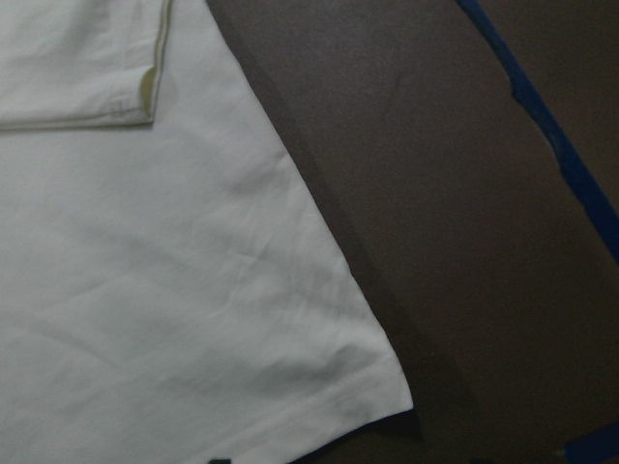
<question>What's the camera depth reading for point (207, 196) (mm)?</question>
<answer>about 218 millimetres</answer>
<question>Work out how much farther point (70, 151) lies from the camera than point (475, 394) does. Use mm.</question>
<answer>about 58 millimetres</answer>
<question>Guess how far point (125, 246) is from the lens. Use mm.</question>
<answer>about 223 millimetres</answer>
